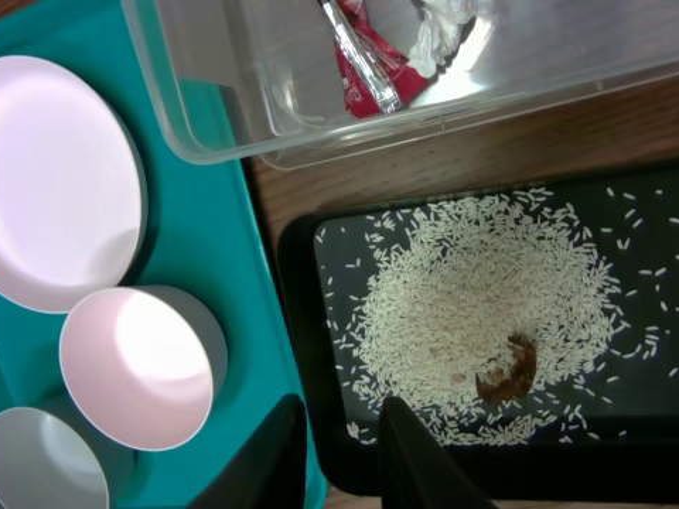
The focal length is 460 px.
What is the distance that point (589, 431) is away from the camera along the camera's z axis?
0.29 m

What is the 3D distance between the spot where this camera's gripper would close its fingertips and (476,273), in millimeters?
208

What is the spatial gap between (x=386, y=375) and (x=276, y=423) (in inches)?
9.69

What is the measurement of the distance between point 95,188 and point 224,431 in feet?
0.69

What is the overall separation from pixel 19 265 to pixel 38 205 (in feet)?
0.17

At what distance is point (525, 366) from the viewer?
0.27 metres

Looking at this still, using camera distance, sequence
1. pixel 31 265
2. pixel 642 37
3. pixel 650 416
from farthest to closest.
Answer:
pixel 31 265
pixel 650 416
pixel 642 37

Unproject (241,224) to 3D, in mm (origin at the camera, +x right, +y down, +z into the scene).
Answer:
(-68, -21, 319)

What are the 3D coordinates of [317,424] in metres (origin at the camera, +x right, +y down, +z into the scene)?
(-0.014, 0.113, 0.305)

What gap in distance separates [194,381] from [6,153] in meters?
0.23

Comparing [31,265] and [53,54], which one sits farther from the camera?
[31,265]

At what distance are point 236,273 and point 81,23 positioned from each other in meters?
0.20

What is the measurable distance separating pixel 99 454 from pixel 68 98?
26.1 centimetres

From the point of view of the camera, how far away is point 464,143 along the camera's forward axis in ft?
0.90

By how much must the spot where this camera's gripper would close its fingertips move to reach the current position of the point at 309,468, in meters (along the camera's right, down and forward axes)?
(-0.023, 0.129, 0.254)

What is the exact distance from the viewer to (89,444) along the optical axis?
1.095 feet

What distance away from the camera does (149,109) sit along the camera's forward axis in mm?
318

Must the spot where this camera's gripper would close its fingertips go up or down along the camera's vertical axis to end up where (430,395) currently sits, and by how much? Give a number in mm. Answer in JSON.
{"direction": "down", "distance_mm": 61}

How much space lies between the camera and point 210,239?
32.8cm

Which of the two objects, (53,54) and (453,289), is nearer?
(453,289)

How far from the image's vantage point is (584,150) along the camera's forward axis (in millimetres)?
258

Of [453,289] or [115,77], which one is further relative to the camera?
[115,77]

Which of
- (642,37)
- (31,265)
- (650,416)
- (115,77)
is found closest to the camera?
(642,37)

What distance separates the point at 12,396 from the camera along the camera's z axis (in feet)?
1.35

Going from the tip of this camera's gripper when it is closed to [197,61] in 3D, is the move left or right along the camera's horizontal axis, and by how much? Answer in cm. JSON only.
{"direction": "left", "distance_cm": 7.2}

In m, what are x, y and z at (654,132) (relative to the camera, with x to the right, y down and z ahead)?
(0.172, -0.067, 0.248)

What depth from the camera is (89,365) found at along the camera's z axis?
1.098 ft
